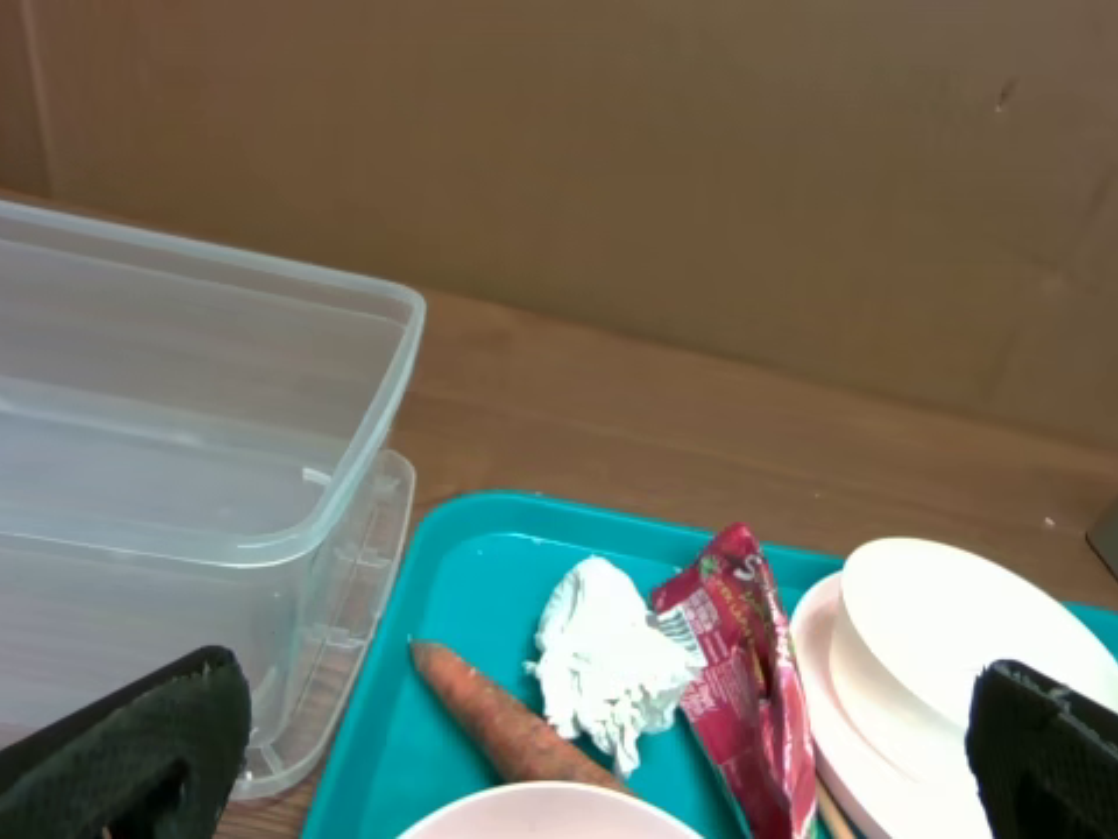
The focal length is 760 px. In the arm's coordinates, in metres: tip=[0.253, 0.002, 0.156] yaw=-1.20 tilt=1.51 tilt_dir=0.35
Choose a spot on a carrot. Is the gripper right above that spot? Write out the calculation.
Carrot: pixel (506, 716)
Going straight down, the gripper lands: below the image
Offset right in the image ≈ -0.001 m
Offset up in the image ≈ 0.109 m
Image right, in the arm's axes = (cos(yaw), sin(yaw)) = (cos(-1.20), sin(-1.20)) = (0.362, -0.932)
Image up, in the arm's axes = (-sin(yaw), cos(yaw)) = (0.932, 0.362)
Move = offset right * image right + offset up * image up = -0.001 * (0.362, -0.932) + 0.109 * (0.932, 0.362) = (0.101, 0.040) m
Goal = tip + move = (0.253, 0.002) + (0.101, 0.040) = (0.354, 0.042) m
Length of the move = sqrt(0.101^2 + 0.040^2) = 0.109 m
Lined up (within 0.02 m)? 0.109 >= 0.02, so no
